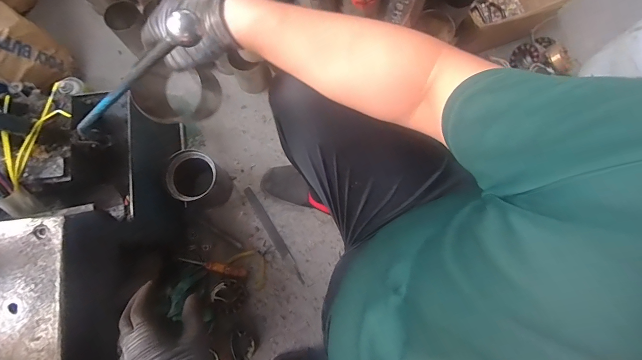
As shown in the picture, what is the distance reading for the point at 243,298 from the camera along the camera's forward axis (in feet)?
2.732

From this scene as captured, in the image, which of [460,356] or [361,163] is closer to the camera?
[460,356]

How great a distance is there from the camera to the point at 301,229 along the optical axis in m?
0.898

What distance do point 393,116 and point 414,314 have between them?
0.221 meters

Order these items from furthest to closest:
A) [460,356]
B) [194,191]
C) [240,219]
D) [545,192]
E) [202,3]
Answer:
[240,219] → [194,191] → [202,3] → [460,356] → [545,192]

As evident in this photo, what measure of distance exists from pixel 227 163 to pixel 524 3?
1.022 meters

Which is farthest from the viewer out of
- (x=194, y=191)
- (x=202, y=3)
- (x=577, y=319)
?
(x=194, y=191)

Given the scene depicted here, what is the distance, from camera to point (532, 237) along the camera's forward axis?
0.200 metres

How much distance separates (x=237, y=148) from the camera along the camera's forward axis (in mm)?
928

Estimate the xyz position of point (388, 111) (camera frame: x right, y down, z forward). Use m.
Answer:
(0.080, -0.082, 0.394)

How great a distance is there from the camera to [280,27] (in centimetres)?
35.0

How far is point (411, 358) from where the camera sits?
0.940 feet

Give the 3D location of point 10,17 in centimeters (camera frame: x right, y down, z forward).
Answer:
(-75.0, -39.4, 80.0)

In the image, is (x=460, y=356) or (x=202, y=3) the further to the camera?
(x=202, y=3)

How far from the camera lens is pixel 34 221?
1.510 ft

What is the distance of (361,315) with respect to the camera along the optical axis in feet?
1.193

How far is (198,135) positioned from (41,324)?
588 millimetres

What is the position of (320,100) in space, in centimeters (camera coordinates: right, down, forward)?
(-0.1, -9.7, 40.6)

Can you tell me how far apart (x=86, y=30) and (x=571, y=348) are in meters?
1.238

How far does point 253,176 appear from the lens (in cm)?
93.0

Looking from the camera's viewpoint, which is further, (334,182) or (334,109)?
(334,182)

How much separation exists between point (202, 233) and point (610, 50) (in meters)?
1.177

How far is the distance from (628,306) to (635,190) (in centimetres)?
5.6
